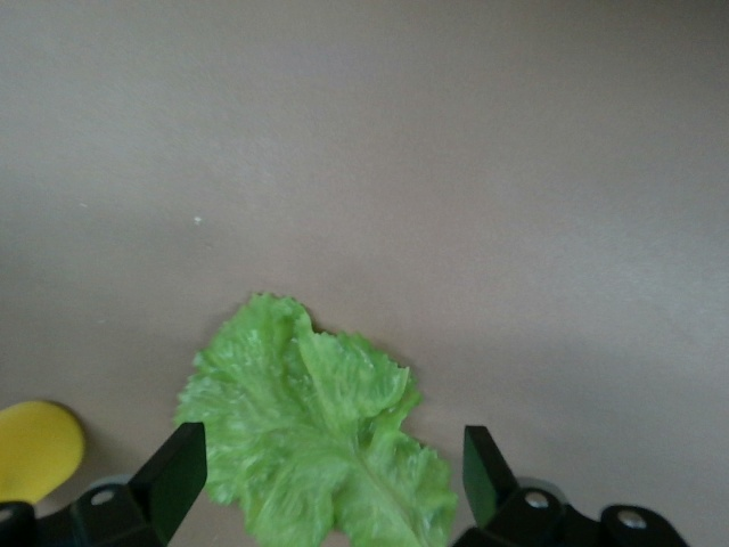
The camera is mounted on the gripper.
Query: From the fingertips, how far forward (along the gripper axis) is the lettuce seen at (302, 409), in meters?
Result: 0.055 meters
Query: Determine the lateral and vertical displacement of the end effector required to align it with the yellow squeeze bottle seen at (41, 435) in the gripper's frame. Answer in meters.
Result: left 0.144 meters / down 0.022 meters
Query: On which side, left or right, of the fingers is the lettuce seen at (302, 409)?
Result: left
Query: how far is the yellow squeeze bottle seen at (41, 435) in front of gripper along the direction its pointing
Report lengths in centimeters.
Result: 4.3 centimeters
